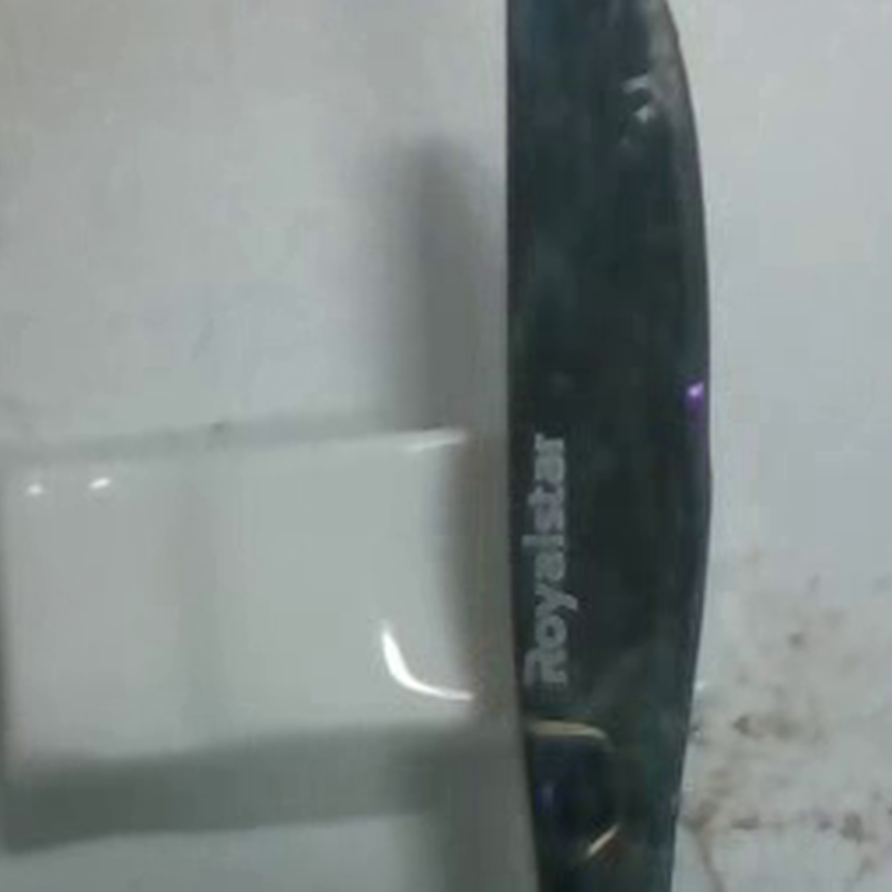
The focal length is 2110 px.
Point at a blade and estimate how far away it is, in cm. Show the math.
Pixel: (610, 232)
Edges: (512, 528), (704, 526)
Size in pixels = sqrt((704 - 512)**2 + (528 - 526)**2) = 192 px
Actual size ~ 1.6 cm
Distance from the camera = focal length * actual size / size in pixels = 2110 * 1.6 / 192 = 17.6 cm
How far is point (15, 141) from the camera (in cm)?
23.0
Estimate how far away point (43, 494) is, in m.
0.212
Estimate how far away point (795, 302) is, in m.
0.230
